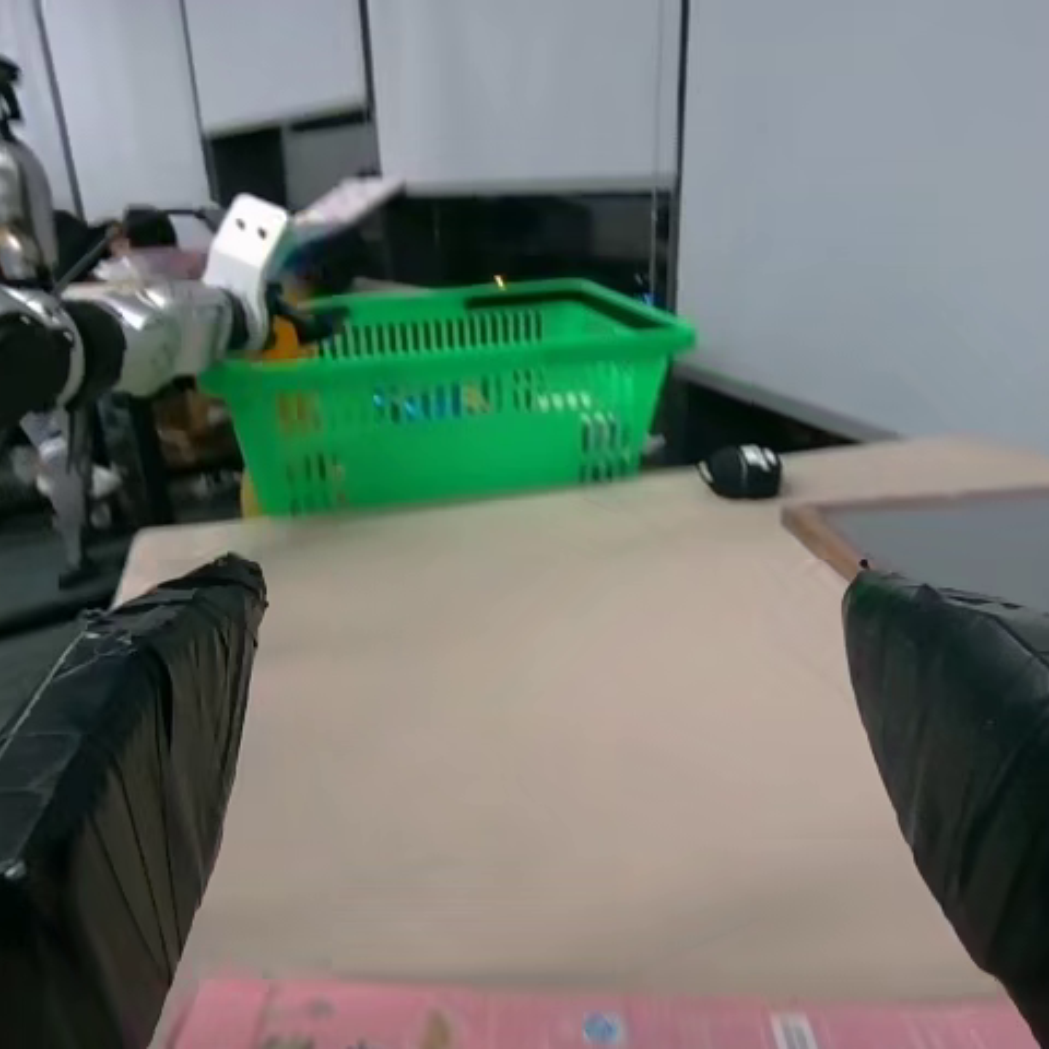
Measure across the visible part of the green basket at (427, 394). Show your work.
Real size ~ 34.8 cm
Edge pixels: (233, 414), (666, 371)
Size in pixels = sqrt((666 - 233)**2 + (414 - 371)**2) = 435 px
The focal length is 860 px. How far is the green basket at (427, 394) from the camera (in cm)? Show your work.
Distance from the camera = focal length * real size / size in pixels = 860 * 34.8 / 435 = 68.8 cm
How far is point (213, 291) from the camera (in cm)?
59.7
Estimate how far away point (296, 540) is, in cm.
61.4
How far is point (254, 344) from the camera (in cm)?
64.4
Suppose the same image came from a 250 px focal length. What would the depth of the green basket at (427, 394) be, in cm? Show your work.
Distance from the camera = focal length * real size / size in pixels = 250 * 34.8 / 435 = 20.0 cm
